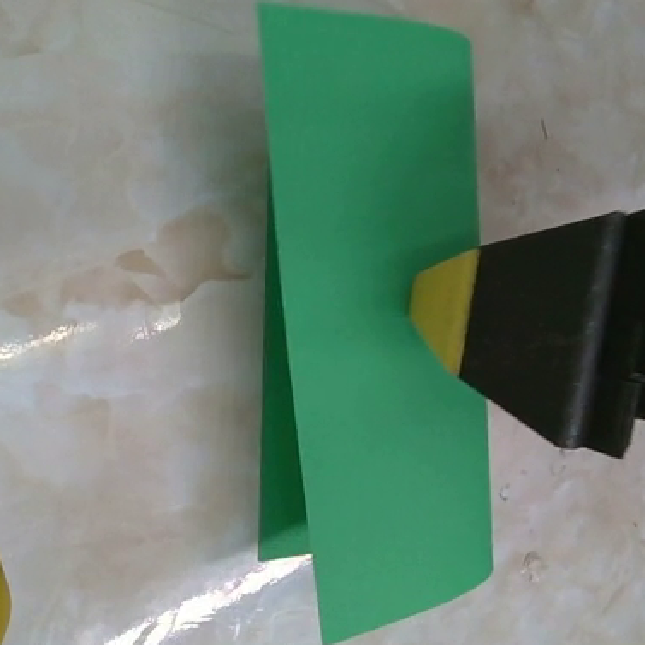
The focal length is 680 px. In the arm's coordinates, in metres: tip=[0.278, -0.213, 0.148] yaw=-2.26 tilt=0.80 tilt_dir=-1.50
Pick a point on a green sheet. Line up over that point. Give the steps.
Green sheet: at (375, 438)
Where the gripper would land: (73, 467)
Offset right in the picture ≈ 0.080 m
Offset up in the picture ≈ 0.009 m
Picture right, in the arm's axes = (cos(yaw), sin(yaw)) = (cos(-2.26), sin(-2.26)) = (-0.636, -0.772)
Picture up, in the arm's axes = (-sin(yaw), cos(yaw)) = (0.772, -0.636)
Move = offset right · picture right + offset up · picture up = 0.080 · (-0.636, -0.772) + 0.009 · (0.772, -0.636) = (-0.044, -0.067) m
Target = tip + move = (0.278, -0.213) + (-0.044, -0.067) = (0.234, -0.280) m
Distance to move = √((-0.044)² + (-0.067)²) = 0.080 m
Lined up already (within 0.02 m)? 0.080 ≥ 0.02, so no
